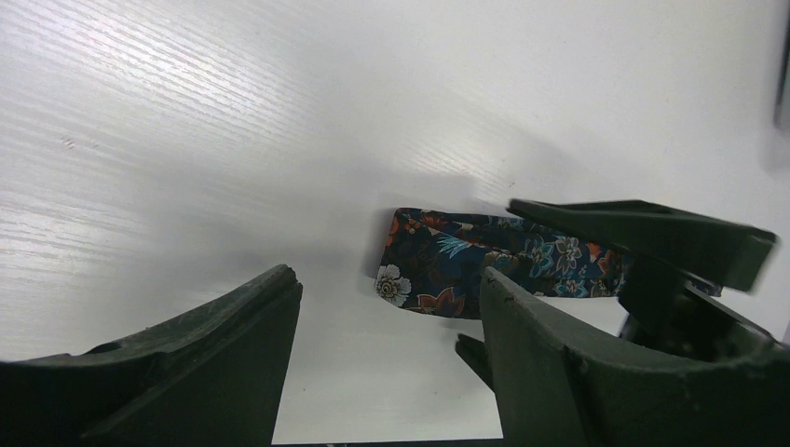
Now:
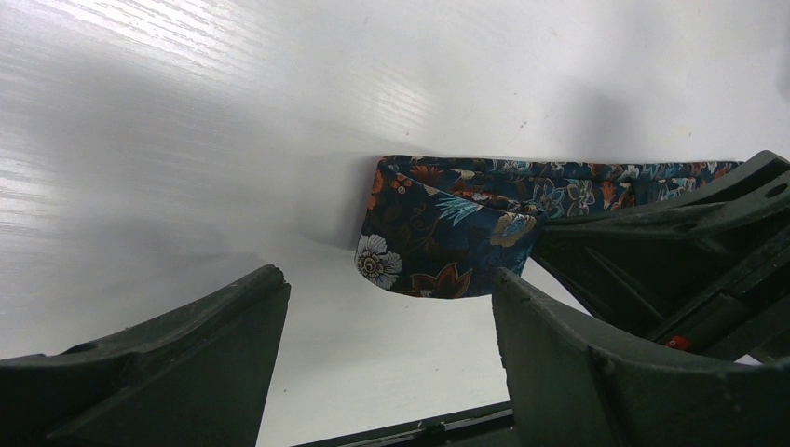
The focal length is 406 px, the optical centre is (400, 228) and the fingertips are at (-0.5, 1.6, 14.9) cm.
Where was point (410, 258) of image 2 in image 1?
[417, 282]
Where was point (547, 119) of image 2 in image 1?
[533, 181]
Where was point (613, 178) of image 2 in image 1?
[598, 236]
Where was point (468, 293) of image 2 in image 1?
[463, 315]
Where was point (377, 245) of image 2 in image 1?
[393, 272]
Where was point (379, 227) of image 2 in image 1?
[394, 259]
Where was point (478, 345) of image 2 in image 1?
[474, 375]
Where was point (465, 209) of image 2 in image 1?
[458, 245]
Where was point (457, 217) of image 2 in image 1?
[453, 252]
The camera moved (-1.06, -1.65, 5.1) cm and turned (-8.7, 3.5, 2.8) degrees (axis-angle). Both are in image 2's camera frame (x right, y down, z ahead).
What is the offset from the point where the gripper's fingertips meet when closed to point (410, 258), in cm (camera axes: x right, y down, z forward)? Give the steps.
Match in image 1: (417, 282)
Lens distortion: small
Corrected for the turn = (417, 282) rotated by (8.7, -3.5, -2.8) degrees = (393, 220)
Shift in y = 220 - 258 = -38 px
Pixels from centre = 220 - 228 = -8 px
Depth = (focal length * move down - pixels from centre * move ahead) / shift = (406 * (-1.65) - (-8) * 5.1) / (-38) = (-669.9 - (-40.8)) / (-38) = -629.1 / (-38) = 16.6 cm
Right of the camera = (x - centre x) * depth / focal length = (410 - 400) * 16.6 / 406 = 0.4 cm
Down from the camera = (y - centre y) * depth / focal length = (258 - 228) * 16.6 / 406 = 1.2 cm
From the fingertips = (right, down, depth) - fingertips = (0.4, 1.2, 16.6) - (-0.5, 1.6, 14.9) = (0.9, -0.4, 1.7) cm
Between the fingers? maybe
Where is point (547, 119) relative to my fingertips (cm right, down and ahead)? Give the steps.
Match in image 1: (533, 181)
Lens distortion: small
Corrected for the turn = (533, 181) rotated by (8.7, -3.5, -2.8) degrees = (506, 112)
Shift in x = 506 - 547 = -41 px
Pixels from centre = 506 - 400 = 106 px
Depth = (focal length * move right - pixels from centre * move ahead) / shift = (406 * (-1.06) - 106 * 5.1) / (-41) = (-430.36 - 540.6) / (-41) = -970.96 / (-41) = 23.7 cm
Right of the camera = (x - centre x) * depth / focal length = (547 - 400) * 23.7 / 406 = 8.6 cm
Down from the camera = (y - centre y) * depth / focal length = (119 - 228) * 23.7 / 406 = -6.4 cm
From the fingertips = (right, down, depth) - fingertips = (8.6, -6.4, 23.7) - (-0.5, 1.6, 14.9) = (9.1, -8.0, 8.8) cm
Between the fingers? no
